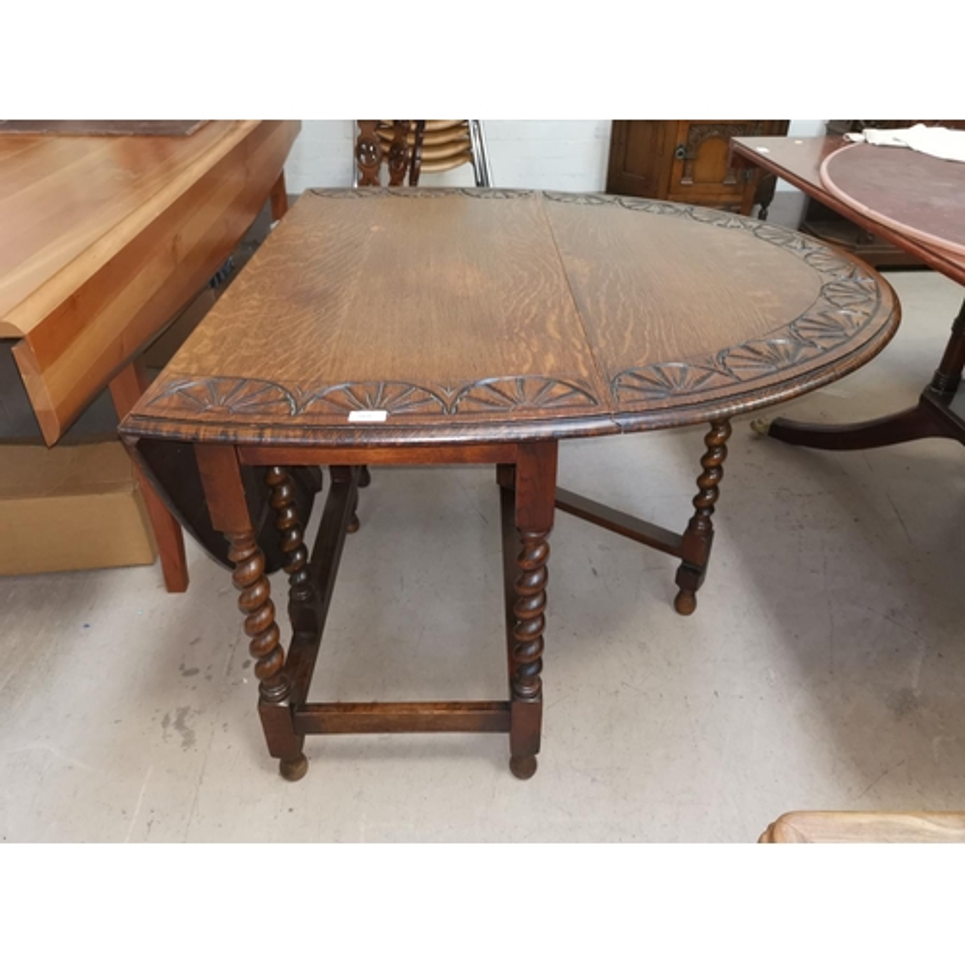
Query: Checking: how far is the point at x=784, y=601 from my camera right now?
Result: 7.0 feet.
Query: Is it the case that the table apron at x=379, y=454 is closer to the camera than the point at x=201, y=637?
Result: yes
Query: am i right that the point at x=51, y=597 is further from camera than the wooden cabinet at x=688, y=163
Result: no
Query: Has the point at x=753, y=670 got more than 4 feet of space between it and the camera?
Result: yes
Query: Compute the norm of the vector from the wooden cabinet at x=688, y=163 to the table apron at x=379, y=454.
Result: Roughly 9.0 feet in a straight line.
